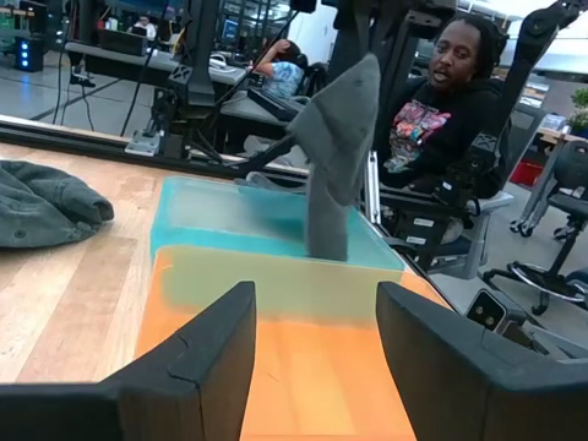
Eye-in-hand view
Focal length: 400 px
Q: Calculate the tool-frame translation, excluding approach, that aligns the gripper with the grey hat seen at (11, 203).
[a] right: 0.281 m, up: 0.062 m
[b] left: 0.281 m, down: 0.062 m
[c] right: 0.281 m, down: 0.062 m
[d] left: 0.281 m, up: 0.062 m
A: [b]
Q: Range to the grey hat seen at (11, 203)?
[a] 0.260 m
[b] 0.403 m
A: [b]
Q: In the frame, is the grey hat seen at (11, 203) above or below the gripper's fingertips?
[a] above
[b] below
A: [a]
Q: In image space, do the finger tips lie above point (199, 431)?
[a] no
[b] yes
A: [b]
